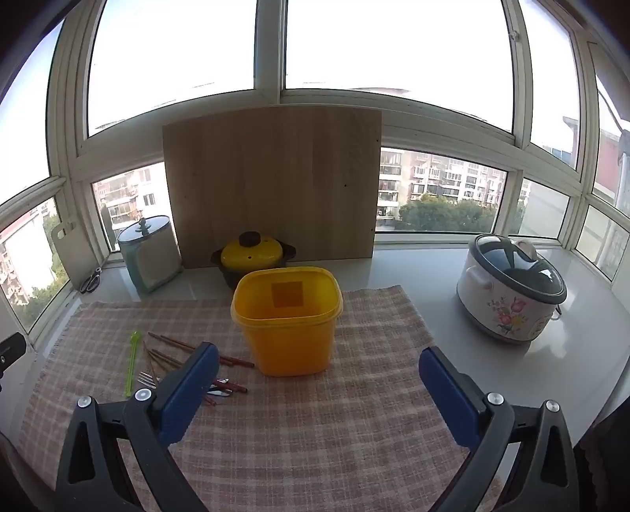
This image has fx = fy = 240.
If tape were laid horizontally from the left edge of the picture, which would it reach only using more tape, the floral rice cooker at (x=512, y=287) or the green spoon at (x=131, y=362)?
The floral rice cooker
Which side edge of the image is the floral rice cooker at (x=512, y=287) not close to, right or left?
Left
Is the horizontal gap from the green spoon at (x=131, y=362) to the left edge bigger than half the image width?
No
